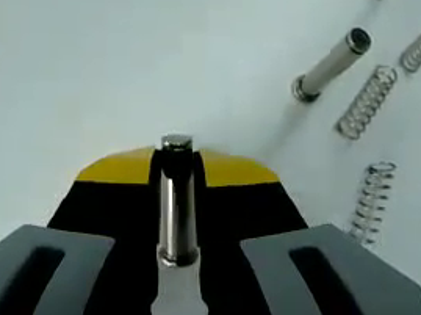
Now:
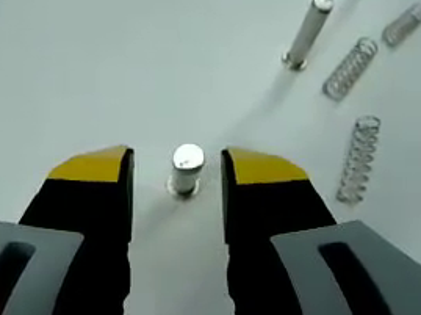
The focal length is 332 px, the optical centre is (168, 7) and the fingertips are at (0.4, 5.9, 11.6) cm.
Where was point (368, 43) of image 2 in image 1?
[388, 71]
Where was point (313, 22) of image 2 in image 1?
[342, 59]
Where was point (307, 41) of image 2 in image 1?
[328, 74]
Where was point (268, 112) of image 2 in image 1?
[279, 146]
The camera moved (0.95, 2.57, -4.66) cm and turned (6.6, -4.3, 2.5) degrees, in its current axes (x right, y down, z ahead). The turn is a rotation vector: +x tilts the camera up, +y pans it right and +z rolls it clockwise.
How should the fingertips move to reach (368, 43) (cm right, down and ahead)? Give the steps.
In image 1: (388, 71)
Lens distortion: too large to triangulate
Estimated depth ≈ 20.2 cm
Right of the camera ≈ 14.0 cm
Down from the camera ≈ 2.5 cm
Offset = (right, down, depth) - fingertips = (14.0, 2.5, 20.2) - (0.4, 5.9, 11.6) = (13.6, -3.4, 8.6) cm
If I closed now, would that point be between the fingertips? no
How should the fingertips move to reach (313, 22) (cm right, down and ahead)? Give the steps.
In image 1: (342, 59)
Lens distortion: too large to triangulate
Estimated depth ≈ 16.6 cm
Right of the camera ≈ 7.8 cm
Down from the camera ≈ 0.8 cm
Offset = (right, down, depth) - fingertips = (7.8, 0.8, 16.6) - (0.4, 5.9, 11.6) = (7.4, -5.1, 5.0) cm
If I closed now, would that point be between the fingertips? no
